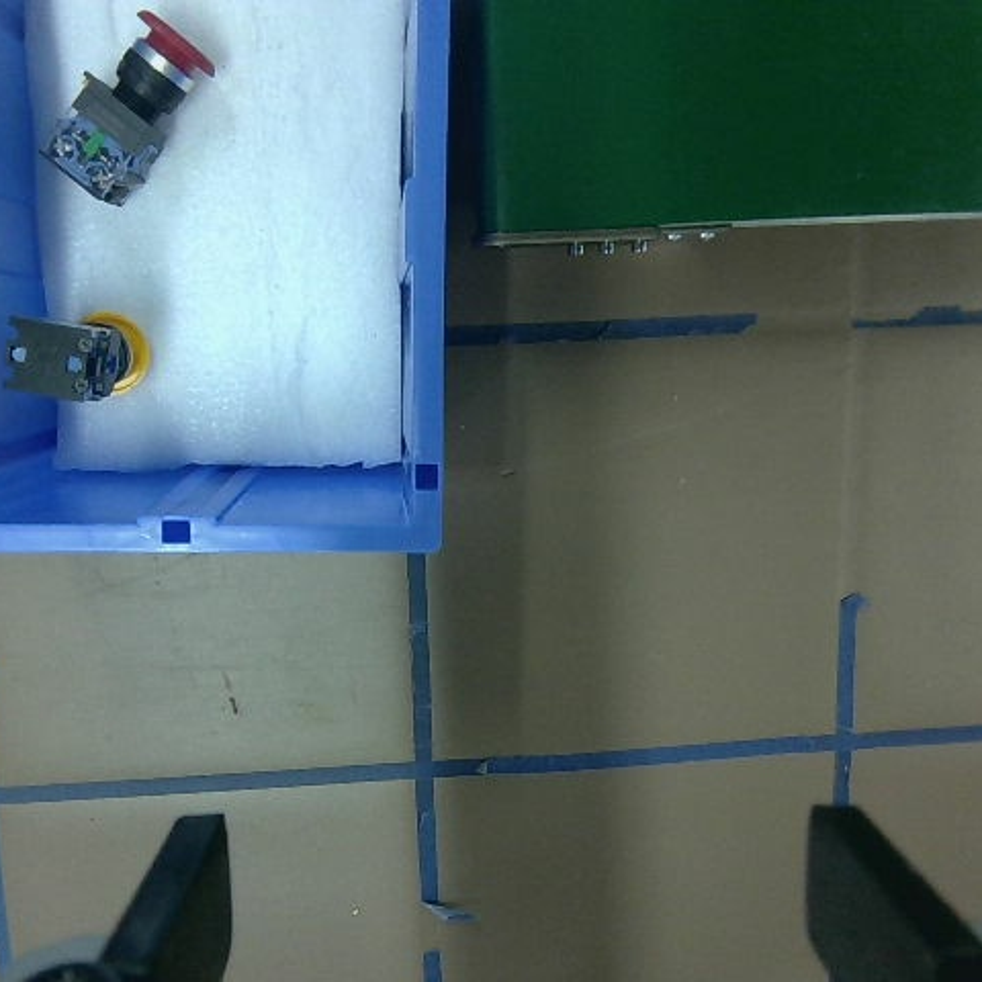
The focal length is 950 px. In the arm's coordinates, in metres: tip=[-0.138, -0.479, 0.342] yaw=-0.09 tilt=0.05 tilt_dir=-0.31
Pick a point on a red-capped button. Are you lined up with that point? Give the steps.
Red-capped button: pixel (123, 111)
Spot straight below the gripper: (433, 520)
Gap right in the picture: about -0.132 m
Gap up in the picture: about 0.193 m
Picture right, in the arm's axes = (cos(yaw), sin(yaw)) = (cos(-0.09), sin(-0.09)) = (0.996, -0.090)
Picture up, in the arm's axes = (-sin(yaw), cos(yaw)) = (0.090, 0.996)
Move = gap right * picture right + gap up * picture up = -0.132 * (0.996, -0.090) + 0.193 * (0.090, 0.996) = (-0.114, 0.204) m
Goal = tip + move = (-0.138, -0.479) + (-0.114, 0.204) = (-0.252, -0.275) m
Distance to move = sqrt((-0.114)^2 + 0.204^2) = 0.234 m
Lined up (within 0.02 m)? 0.234 >= 0.02, so no
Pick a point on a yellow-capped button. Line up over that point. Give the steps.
Yellow-capped button: pixel (82, 356)
Spot straight below the gripper: (433, 520)
Gap right in the picture: about -0.143 m
Gap up in the picture: about 0.087 m
Picture right, in the arm's axes = (cos(yaw), sin(yaw)) = (cos(-0.09), sin(-0.09)) = (0.996, -0.090)
Picture up, in the arm's axes = (-sin(yaw), cos(yaw)) = (0.090, 0.996)
Move = gap right * picture right + gap up * picture up = -0.143 * (0.996, -0.090) + 0.087 * (0.090, 0.996) = (-0.135, 0.100) m
Goal = tip + move = (-0.138, -0.479) + (-0.135, 0.100) = (-0.273, -0.379) m
Distance to move = sqrt((-0.135)^2 + 0.100^2) = 0.168 m
Lined up before the move (within 0.02 m)? 0.168 >= 0.02, so no
